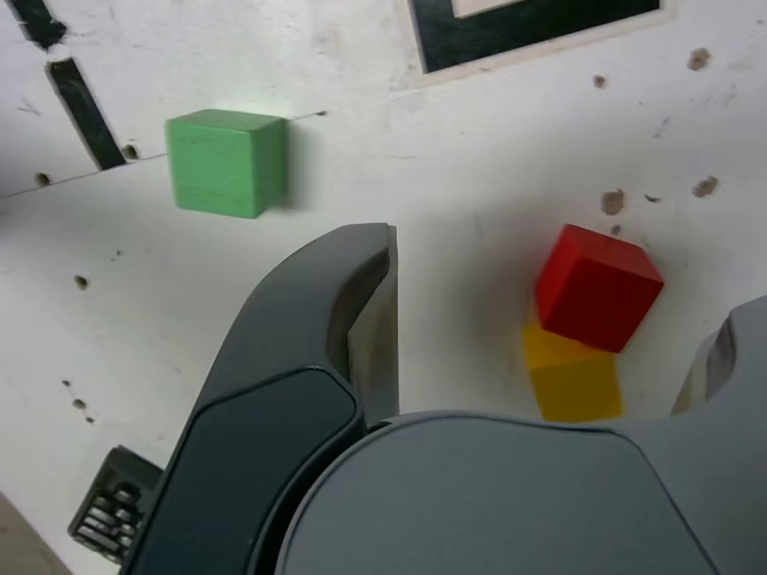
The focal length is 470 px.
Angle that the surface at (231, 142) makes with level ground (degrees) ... 2
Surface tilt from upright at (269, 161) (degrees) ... 2
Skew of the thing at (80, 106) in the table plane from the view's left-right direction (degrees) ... 72
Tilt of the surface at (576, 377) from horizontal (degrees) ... 3
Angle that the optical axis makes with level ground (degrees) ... 60
